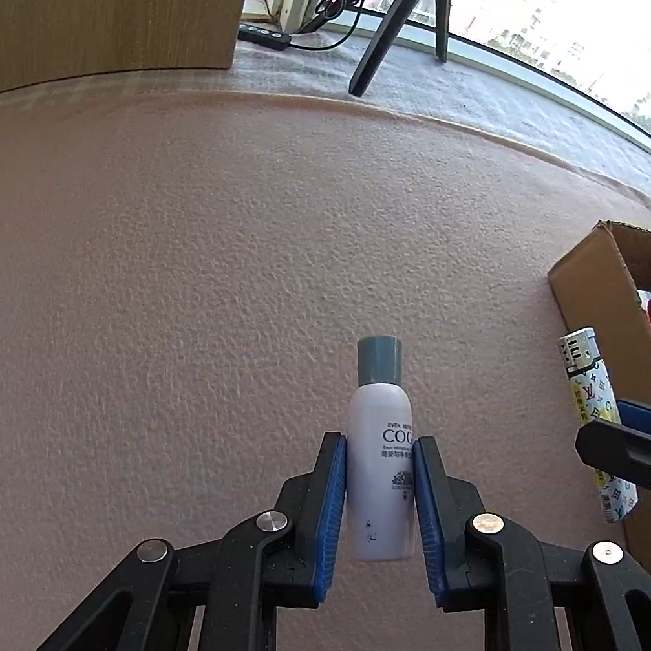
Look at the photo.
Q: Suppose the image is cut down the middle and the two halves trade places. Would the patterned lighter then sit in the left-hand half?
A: Yes
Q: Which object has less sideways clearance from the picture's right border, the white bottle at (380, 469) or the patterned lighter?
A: The patterned lighter
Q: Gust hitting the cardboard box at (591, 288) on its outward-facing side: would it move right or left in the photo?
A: Left
